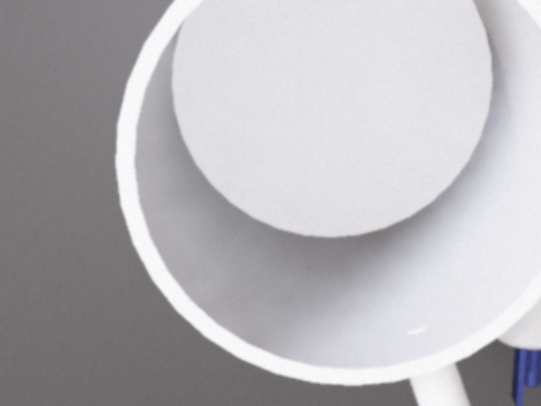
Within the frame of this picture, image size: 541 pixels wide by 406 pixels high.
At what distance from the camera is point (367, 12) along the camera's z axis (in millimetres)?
275

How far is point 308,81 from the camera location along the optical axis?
0.280m

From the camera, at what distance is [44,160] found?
289 millimetres

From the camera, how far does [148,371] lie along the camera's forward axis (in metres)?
0.306

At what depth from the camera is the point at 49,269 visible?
0.298 m
